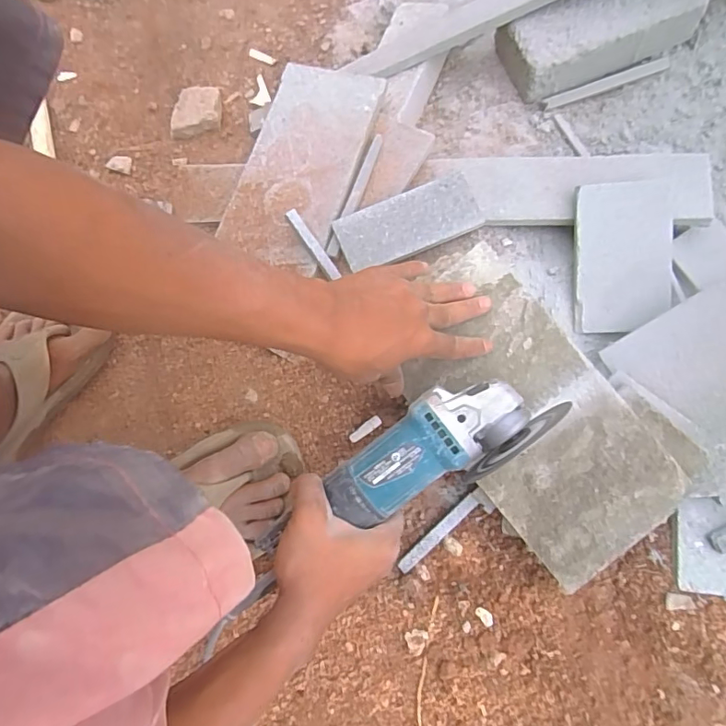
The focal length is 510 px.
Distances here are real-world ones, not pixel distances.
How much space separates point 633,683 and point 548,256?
0.436 meters

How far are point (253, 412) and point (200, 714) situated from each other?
0.271 meters

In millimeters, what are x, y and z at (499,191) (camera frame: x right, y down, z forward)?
(150, -188, 564)

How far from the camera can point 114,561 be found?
0.112m

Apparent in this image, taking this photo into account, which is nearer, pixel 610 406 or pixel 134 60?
pixel 610 406

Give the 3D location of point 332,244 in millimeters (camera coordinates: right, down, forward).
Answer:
(-33, -128, 555)

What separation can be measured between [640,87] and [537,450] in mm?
464

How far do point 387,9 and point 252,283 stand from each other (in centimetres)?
53.8

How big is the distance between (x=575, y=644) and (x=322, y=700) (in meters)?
0.251

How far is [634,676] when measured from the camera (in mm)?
494

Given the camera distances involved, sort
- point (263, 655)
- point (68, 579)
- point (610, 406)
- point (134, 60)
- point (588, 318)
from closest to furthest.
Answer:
1. point (68, 579)
2. point (263, 655)
3. point (610, 406)
4. point (588, 318)
5. point (134, 60)

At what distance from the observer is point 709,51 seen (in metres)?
0.612

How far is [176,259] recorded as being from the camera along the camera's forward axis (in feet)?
0.970

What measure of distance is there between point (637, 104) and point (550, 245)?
0.710ft

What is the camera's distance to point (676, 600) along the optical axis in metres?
0.505

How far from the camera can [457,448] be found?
1.320ft

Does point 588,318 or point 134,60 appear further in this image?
point 134,60

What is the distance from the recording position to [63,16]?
698 mm

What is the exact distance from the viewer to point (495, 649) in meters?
0.494

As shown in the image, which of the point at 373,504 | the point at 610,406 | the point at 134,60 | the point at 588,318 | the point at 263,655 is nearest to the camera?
the point at 263,655

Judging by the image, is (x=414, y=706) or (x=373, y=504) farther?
(x=414, y=706)

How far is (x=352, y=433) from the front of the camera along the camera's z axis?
526 mm

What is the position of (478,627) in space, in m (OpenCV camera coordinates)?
(0.111, 0.255, 0.496)
